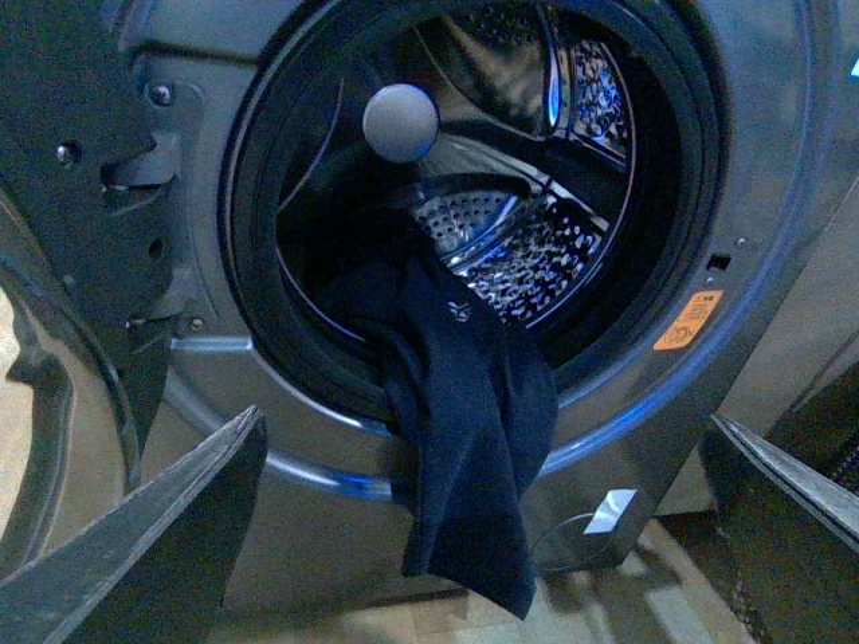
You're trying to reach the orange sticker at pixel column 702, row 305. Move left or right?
right

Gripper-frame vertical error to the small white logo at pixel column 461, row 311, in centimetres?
down: 18.4 centimetres

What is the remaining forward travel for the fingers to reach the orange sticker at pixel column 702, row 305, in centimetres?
around 32.5 centimetres

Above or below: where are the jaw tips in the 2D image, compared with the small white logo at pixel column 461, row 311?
below

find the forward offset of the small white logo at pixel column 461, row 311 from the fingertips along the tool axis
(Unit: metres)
around 0.390 metres

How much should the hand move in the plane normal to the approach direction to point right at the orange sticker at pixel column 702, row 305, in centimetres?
right: 22.4 centimetres; down: 14.2 centimetres

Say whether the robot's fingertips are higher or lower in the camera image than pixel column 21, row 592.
higher

